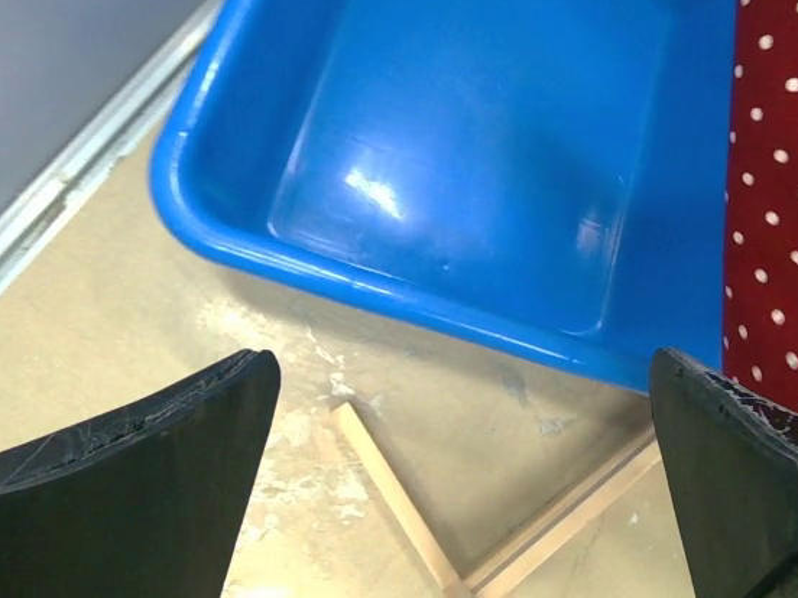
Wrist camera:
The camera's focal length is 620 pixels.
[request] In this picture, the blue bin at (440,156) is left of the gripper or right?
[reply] Left, that's it.
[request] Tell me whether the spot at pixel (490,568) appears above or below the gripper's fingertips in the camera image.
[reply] In the camera image, the spot at pixel (490,568) is below the gripper's fingertips.
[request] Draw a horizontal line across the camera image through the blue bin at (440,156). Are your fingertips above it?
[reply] No.
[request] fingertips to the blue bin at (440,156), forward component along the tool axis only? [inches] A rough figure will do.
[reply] Approximately 10 inches.
